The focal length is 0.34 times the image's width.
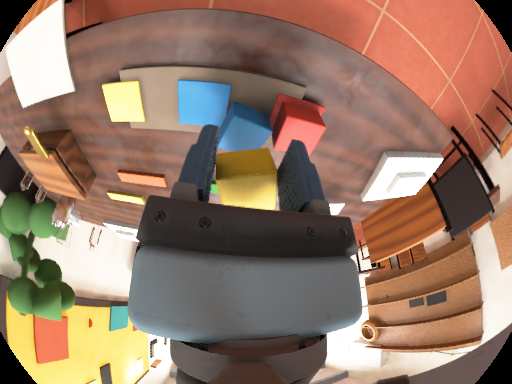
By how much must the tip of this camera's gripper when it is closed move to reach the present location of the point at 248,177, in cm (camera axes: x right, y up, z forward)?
(-0.2, -2.0, -0.3)

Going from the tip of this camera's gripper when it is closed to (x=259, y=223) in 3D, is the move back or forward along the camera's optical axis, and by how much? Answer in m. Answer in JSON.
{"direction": "back", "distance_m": 0.061}

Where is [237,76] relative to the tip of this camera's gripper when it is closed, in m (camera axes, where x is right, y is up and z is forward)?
(-0.015, 0.089, 0.026)

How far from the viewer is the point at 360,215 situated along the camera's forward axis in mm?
447

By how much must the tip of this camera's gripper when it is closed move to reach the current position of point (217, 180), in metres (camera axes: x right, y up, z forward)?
(-0.024, -0.022, -0.005)

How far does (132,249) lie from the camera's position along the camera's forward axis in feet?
6.316

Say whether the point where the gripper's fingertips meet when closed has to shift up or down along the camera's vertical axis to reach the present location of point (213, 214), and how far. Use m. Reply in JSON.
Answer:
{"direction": "down", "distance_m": 0.039}

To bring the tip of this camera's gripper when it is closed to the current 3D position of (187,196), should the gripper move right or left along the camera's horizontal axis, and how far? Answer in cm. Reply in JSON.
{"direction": "left", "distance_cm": 2.6}

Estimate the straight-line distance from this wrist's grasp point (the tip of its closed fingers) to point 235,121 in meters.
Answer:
0.053

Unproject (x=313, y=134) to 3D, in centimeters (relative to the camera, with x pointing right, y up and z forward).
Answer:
(6.1, 6.1, 17.2)

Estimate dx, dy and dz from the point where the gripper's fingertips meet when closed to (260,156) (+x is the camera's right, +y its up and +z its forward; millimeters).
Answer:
(7, -2, 11)

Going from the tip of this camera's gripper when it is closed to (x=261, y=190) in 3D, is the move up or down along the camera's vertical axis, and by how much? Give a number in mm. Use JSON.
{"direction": "down", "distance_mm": 29}

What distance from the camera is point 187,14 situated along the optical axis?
9.7 cm

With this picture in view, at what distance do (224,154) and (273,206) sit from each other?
0.203 ft

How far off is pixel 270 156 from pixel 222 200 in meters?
0.052

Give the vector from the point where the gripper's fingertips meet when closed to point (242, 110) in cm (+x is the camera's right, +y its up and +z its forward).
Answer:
(-1.0, 5.4, 4.1)

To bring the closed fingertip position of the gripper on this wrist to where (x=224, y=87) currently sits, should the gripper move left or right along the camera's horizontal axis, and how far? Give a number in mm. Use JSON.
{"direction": "left", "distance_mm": 29}

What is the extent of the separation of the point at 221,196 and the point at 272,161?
48 millimetres

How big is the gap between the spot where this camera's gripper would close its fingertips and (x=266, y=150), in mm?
21

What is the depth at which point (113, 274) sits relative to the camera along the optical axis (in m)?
1.380
